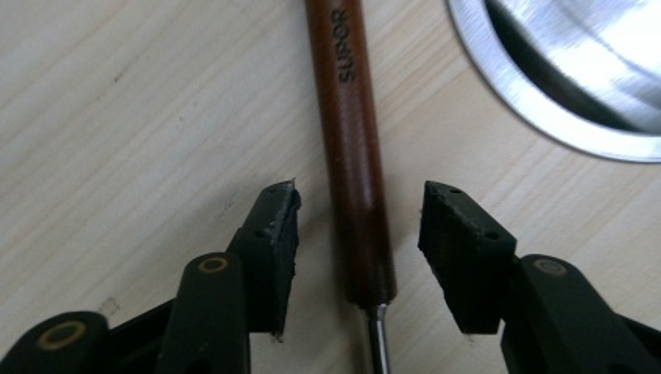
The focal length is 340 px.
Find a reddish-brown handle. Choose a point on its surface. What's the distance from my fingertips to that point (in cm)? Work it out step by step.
Where the fingertips would meet: at (359, 209), depth ≈ 11.4 cm
Reddish-brown handle: at (339, 44), depth ≈ 10.6 cm
Ahead = object depth - fingertip depth = 10.6 - 11.4 = -0.8 cm
Right of the fingertips ≈ -0.7 cm
Down from the fingertips ≈ -5.2 cm
Distance = sqrt(ahead^2 + right^2 + down^2) = sqrt((-0.8)^2 + (-0.7)^2 + (-5.2)^2) = 5.3 cm
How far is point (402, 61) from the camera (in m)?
0.119
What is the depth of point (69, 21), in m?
0.119
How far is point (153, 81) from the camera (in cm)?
11.9
